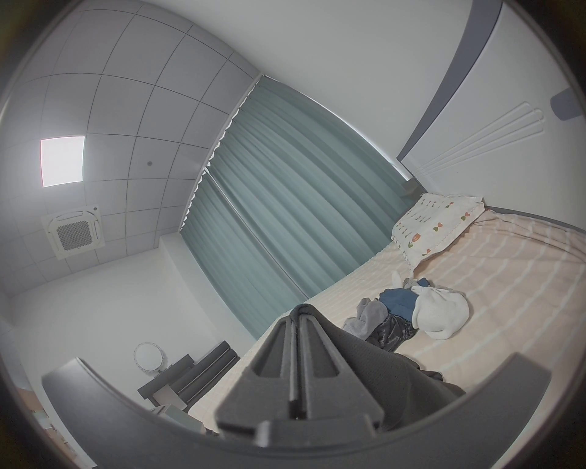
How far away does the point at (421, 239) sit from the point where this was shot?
0.58 metres
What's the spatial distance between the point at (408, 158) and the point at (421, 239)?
0.57 metres
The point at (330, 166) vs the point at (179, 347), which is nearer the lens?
The point at (330, 166)
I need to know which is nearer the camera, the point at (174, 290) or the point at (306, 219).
The point at (306, 219)
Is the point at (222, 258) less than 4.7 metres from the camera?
Yes
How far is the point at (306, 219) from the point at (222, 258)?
1.65 metres
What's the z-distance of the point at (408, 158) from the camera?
0.80 metres
